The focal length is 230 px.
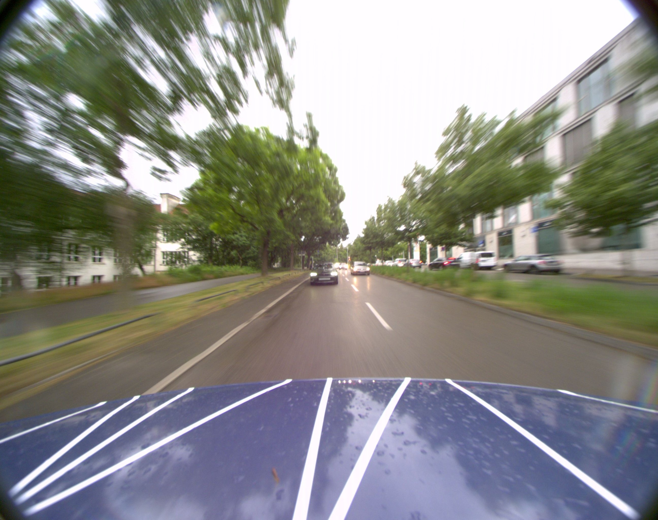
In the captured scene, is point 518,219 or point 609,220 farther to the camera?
point 518,219

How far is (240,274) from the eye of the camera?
2291 centimetres

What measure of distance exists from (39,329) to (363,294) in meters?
10.1

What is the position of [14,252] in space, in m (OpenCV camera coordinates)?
(-11.49, -0.35, 8.42)

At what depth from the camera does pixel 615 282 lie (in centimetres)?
1138

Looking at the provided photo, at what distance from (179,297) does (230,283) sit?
17.5ft

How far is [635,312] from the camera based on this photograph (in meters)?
4.64

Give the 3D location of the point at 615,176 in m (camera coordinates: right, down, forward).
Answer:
(13.38, -4.03, 10.83)

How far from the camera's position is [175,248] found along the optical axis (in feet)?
134

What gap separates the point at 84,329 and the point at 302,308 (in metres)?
5.45

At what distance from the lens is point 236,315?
703 centimetres

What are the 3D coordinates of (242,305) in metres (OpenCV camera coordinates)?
(-3.28, 1.59, 8.63)

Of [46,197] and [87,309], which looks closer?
[87,309]

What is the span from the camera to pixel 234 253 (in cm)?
2753

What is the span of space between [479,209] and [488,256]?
16.0 metres

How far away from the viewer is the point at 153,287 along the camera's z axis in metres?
11.8

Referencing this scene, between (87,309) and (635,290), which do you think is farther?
(635,290)

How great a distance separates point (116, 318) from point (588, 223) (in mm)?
21320

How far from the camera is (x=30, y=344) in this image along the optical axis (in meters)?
4.45

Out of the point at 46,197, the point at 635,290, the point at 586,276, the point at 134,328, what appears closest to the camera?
the point at 134,328

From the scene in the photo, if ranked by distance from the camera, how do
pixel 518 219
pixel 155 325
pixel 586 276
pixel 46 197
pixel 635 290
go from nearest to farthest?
1. pixel 155 325
2. pixel 46 197
3. pixel 635 290
4. pixel 586 276
5. pixel 518 219

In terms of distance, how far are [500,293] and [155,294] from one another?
13551 mm

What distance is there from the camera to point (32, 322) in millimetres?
6080
